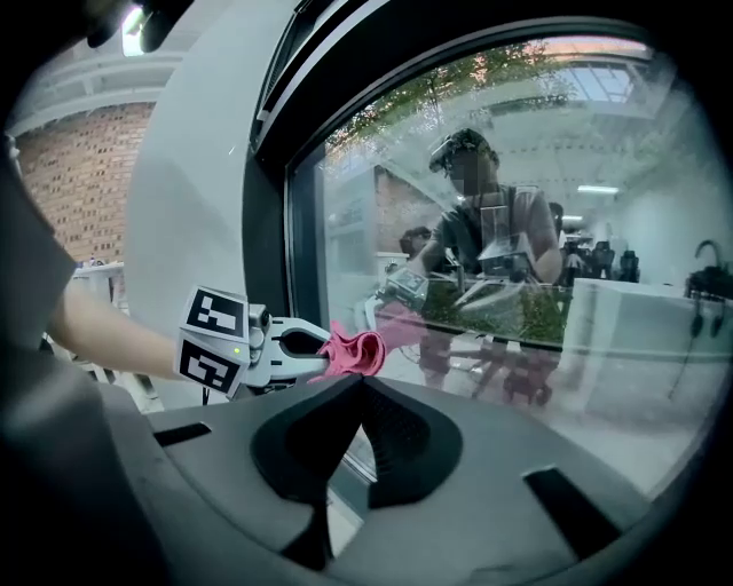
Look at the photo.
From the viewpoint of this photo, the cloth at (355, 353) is 0.171 meters away.
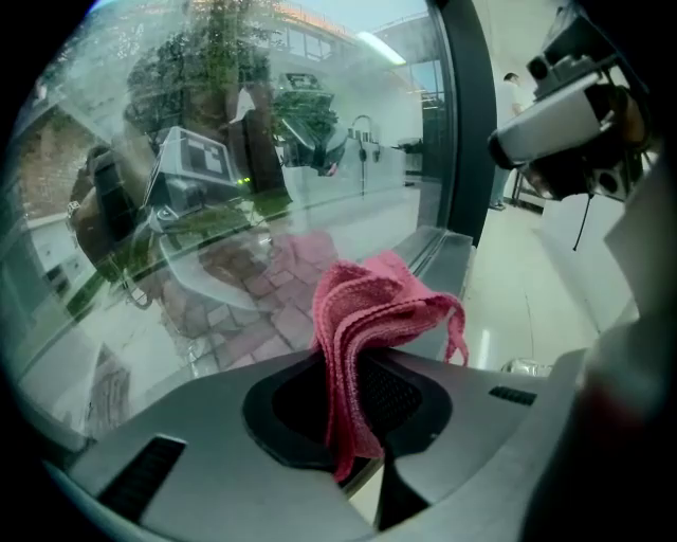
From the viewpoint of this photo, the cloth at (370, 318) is 0.095 meters away.
